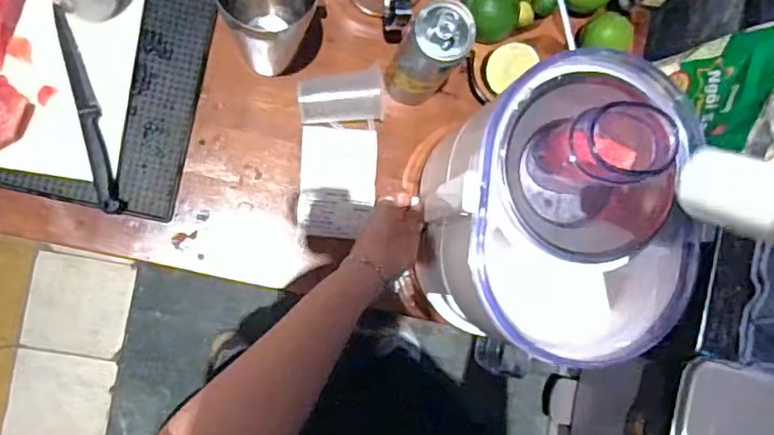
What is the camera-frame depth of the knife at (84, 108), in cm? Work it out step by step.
Edges: (60, 6), (111, 213)
True span across the line of sight ≈ 20.8 cm
Apparent span = √((111 - 60)² + (213 - 6)²) = 213 px
Focal length ≈ 610 px
Depth = focal length · true span / apparent span = 610 · 20.8 / 213 = 59.6 cm
